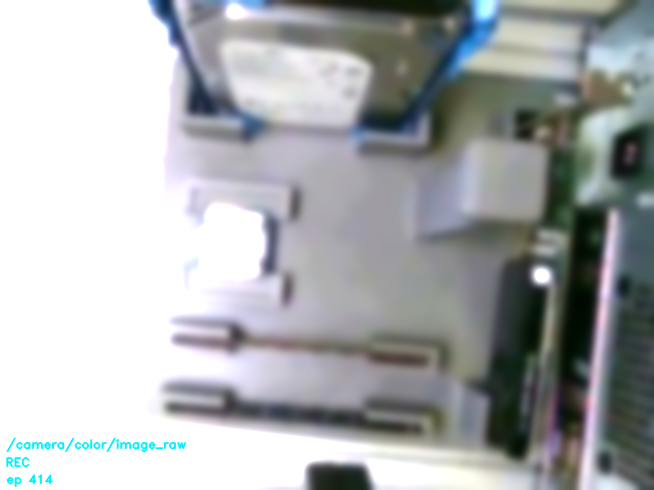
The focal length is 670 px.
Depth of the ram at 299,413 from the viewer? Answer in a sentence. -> The estimated depth of the ram at 299,413 from the camera is 36.1 centimetres.
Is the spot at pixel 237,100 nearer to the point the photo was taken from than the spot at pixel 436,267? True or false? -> True
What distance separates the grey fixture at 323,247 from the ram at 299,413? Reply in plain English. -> Straight-line distance, the grey fixture at 323,247 to the ram at 299,413: 9.1 centimetres.
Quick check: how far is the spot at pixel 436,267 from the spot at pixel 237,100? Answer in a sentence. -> The direct distance between the spot at pixel 436,267 and the spot at pixel 237,100 works out to 14.1 centimetres.
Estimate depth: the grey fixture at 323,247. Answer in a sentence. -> The grey fixture at 323,247 appears at a camera distance of 36.7 centimetres.
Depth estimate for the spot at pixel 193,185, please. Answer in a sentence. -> Along the camera's viewing axis, the spot at pixel 193,185 is 35.5 centimetres out.
